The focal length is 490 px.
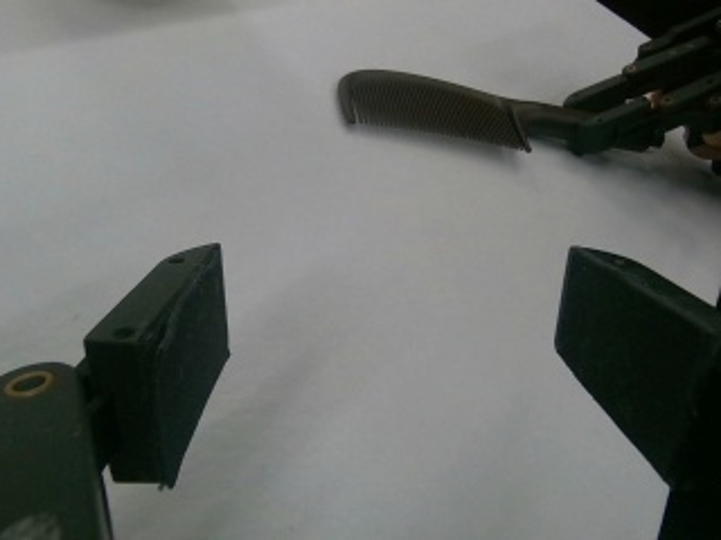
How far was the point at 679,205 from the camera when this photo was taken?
32.5 centimetres

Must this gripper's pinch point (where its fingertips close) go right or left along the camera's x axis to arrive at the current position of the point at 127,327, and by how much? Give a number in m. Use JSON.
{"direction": "left", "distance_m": 0.039}

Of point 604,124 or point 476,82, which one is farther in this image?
point 476,82

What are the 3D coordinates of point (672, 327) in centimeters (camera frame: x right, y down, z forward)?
(4.8, 0.9, 7.6)

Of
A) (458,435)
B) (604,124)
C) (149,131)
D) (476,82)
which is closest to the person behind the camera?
(458,435)

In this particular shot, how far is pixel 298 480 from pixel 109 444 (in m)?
0.08

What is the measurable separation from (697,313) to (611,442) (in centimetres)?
14.3

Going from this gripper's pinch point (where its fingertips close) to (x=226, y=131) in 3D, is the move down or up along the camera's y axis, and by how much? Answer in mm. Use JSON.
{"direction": "up", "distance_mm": 62}

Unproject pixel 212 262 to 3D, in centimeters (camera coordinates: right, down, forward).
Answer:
(-2.9, -0.2, 9.4)

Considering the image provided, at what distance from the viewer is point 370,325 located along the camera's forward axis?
18.1cm

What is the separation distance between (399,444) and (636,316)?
0.10 meters

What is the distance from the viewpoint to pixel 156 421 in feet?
0.23

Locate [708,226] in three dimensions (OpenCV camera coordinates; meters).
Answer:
(0.227, -0.029, 0.325)

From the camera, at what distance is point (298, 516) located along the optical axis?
135 millimetres

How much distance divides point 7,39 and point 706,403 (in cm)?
25.5

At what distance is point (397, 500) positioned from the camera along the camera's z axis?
148 millimetres

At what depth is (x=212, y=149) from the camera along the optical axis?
0.20 metres

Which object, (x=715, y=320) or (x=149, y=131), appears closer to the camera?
(x=715, y=320)

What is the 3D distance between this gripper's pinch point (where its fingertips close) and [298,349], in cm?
6.4

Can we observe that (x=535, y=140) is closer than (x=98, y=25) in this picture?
No

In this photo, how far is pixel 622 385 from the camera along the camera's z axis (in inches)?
3.39

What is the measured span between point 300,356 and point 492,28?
329mm

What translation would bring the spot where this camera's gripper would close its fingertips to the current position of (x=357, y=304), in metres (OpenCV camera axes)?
(-0.007, 0.011, 0.072)

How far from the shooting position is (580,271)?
3.83 inches

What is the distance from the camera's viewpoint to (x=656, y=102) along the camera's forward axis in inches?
11.90

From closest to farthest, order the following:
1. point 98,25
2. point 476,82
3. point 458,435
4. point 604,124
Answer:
point 458,435 → point 98,25 → point 604,124 → point 476,82

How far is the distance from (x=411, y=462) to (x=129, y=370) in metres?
0.11
